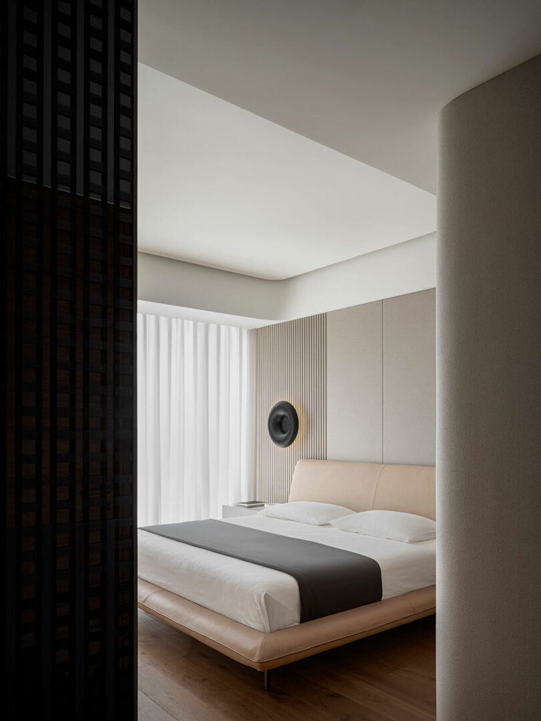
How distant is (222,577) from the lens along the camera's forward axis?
3.01 metres

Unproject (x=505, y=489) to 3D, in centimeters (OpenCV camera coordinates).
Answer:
(76, 42, 189)

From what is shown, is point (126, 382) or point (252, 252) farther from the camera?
point (252, 252)

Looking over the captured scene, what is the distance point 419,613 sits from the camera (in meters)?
3.33

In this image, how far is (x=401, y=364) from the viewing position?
474 cm

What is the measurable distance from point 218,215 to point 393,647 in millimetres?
3020

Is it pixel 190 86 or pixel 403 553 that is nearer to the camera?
pixel 190 86

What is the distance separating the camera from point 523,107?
6.37 ft

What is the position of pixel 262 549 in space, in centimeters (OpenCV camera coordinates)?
(-5, 113, 349)

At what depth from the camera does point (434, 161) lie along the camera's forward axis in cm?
259

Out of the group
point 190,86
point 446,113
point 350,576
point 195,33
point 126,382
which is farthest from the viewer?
point 350,576

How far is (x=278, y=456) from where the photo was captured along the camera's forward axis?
5.99 metres

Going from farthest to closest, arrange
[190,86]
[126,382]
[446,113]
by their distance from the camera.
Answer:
[190,86], [446,113], [126,382]

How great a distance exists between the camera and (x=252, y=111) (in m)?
2.25

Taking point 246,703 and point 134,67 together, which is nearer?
point 134,67

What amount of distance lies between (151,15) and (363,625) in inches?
112

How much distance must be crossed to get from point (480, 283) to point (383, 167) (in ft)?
3.12

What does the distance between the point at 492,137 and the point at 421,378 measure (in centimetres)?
273

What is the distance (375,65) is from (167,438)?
4.58 m

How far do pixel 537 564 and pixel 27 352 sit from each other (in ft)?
5.24

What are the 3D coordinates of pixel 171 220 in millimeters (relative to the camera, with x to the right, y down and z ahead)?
(-732, -1039, 4336)

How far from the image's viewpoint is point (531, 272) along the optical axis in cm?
188

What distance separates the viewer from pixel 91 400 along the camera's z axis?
1347mm
